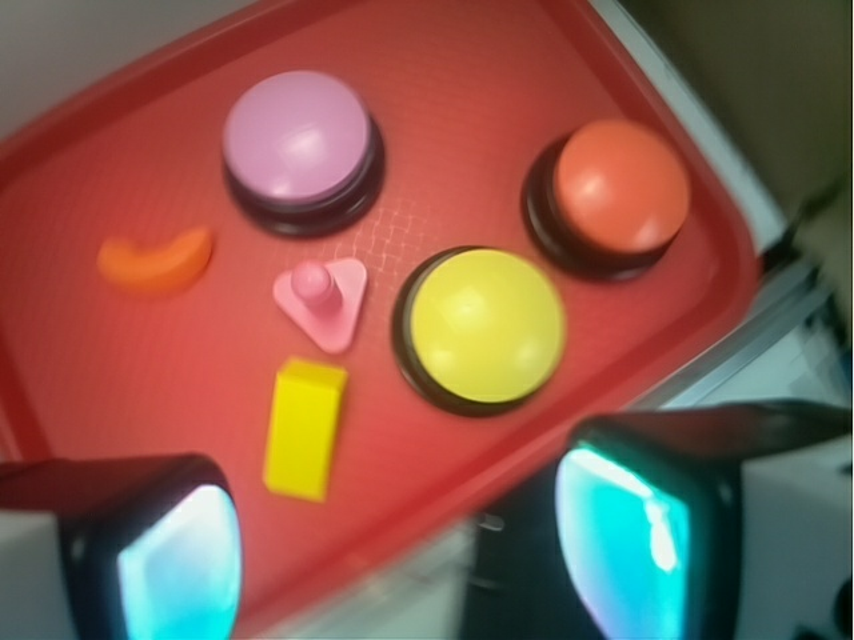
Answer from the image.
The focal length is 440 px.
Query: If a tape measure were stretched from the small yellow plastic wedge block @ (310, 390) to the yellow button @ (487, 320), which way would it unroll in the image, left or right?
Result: right
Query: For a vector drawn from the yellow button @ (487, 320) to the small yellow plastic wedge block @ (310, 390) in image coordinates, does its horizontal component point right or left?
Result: left
